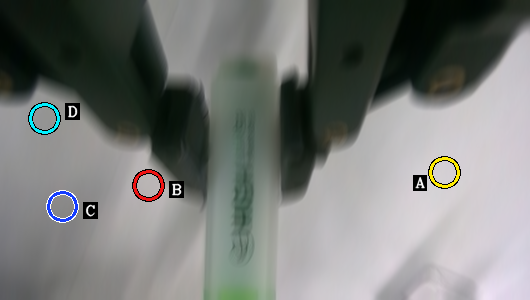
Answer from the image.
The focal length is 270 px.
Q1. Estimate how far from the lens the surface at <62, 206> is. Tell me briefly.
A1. About 168 mm from the camera.

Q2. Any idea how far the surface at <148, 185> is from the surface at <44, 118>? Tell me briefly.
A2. Close to 65 mm.

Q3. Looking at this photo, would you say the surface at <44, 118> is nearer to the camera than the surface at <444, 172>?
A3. yes

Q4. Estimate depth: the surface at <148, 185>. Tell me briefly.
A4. 167 mm from the camera.

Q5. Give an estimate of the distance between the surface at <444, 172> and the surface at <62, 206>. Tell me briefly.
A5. It comes to 247 mm.

